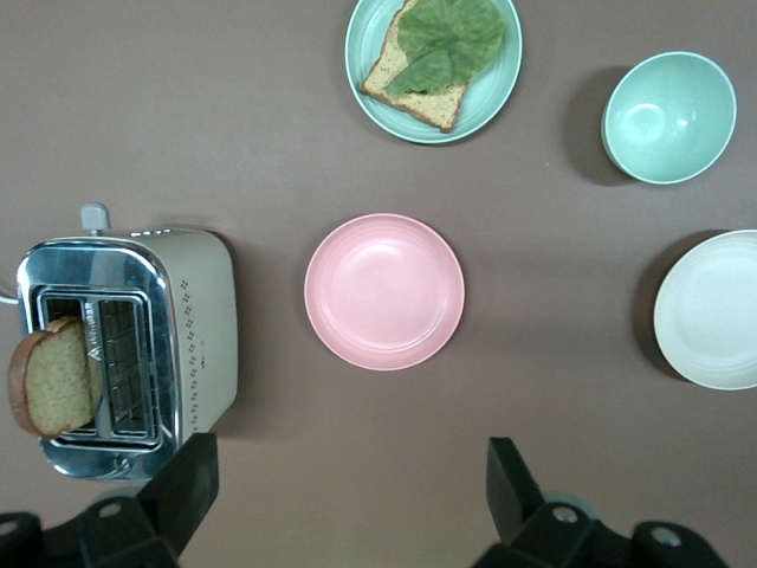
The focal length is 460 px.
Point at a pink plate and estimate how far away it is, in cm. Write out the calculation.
Position in the image: (385, 289)
Edge pixels: (305, 292), (464, 292)
Span in the image = 464 - 305 = 159 px
True span: about 19.9 cm
Distance from the camera = focal length * true span / span in the image = 460 * 19.9 / 159 = 57.6 cm
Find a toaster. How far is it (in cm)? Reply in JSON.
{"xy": [150, 292], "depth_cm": 42.3}
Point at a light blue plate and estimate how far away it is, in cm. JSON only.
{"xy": [487, 94], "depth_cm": 52.7}
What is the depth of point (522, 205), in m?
0.561
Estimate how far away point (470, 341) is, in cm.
59.8
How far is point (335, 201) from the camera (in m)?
0.575
